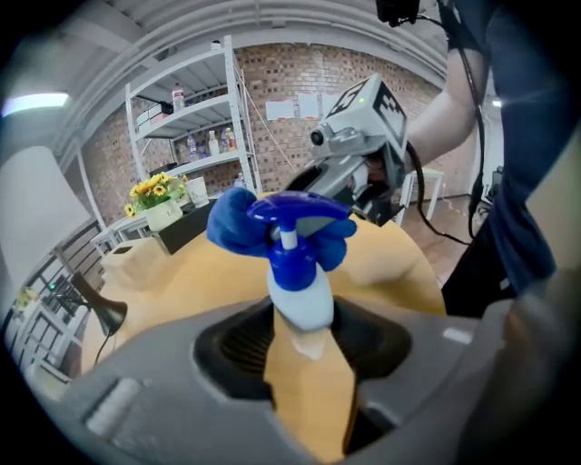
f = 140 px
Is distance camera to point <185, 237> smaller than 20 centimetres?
no
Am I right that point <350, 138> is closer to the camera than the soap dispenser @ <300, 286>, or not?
no
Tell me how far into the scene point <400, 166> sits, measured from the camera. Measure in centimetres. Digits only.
10.4
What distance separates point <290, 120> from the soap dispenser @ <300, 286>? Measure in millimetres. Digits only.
1689
